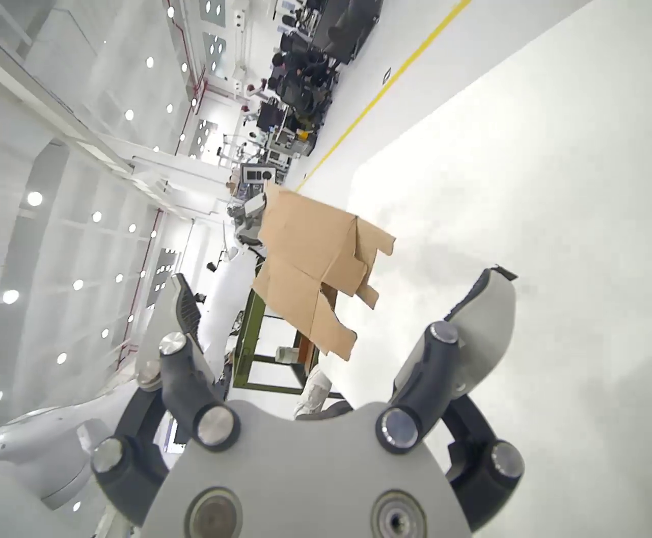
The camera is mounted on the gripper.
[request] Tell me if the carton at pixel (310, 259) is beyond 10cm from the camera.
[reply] Yep
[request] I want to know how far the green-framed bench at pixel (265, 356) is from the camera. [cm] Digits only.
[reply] 117.3
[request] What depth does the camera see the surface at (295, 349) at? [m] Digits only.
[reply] 1.171
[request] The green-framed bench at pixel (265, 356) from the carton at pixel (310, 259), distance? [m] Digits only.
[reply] 1.052
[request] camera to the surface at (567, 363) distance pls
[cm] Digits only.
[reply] 19.3
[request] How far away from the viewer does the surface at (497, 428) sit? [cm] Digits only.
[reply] 23.4
